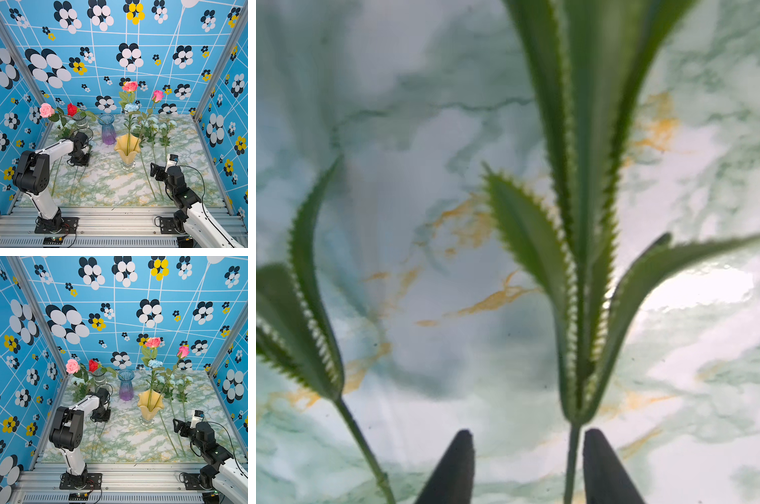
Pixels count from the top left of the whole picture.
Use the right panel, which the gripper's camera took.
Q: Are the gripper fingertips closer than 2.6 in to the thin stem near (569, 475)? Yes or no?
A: yes
